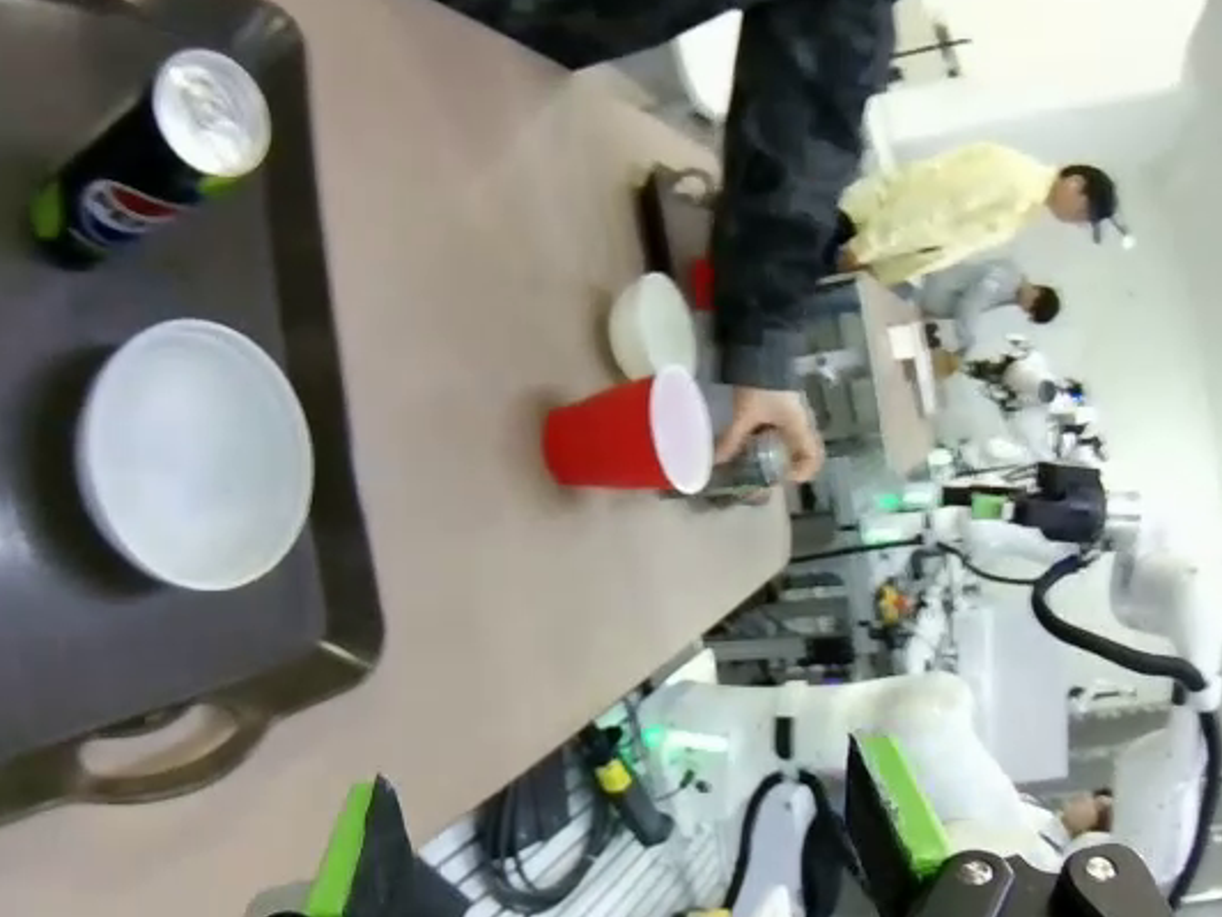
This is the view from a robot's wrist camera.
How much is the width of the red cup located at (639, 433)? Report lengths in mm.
approximately 80 mm

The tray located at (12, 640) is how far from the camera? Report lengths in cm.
approximately 29.2 cm

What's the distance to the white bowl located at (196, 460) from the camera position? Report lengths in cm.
approximately 36.8 cm

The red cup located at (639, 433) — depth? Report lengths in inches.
approximately 24.5 in

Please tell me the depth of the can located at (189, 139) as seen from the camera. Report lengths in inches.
approximately 10.6 in

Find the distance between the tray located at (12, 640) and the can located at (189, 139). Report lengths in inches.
approximately 8.5 in

